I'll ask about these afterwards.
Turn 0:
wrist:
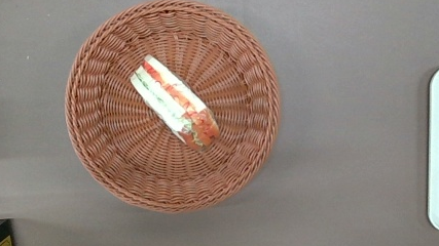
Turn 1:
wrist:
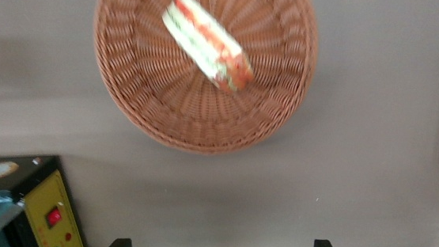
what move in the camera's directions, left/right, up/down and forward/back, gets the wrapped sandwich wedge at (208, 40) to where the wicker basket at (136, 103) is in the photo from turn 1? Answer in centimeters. 11.6 centimetres left / 6.2 centimetres down / 8.5 centimetres forward.
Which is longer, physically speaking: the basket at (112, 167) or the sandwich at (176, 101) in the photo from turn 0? The basket.
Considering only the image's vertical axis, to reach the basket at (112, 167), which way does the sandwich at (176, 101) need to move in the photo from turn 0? Down.
